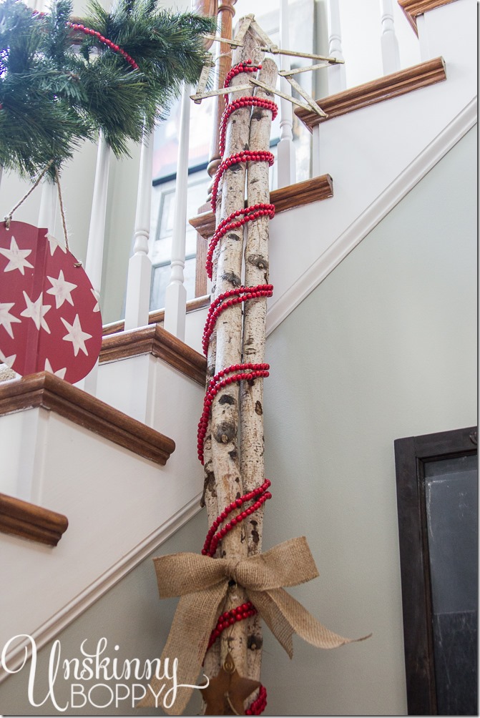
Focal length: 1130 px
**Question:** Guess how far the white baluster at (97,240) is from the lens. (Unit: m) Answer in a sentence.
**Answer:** Measured from the camera, the white baluster at (97,240) is 2.11 meters away.

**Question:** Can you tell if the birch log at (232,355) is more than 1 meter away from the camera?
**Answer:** Yes

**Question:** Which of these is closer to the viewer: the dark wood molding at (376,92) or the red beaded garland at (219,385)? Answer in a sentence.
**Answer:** Of the dark wood molding at (376,92) and the red beaded garland at (219,385), the one in front from the camera's view is the red beaded garland.

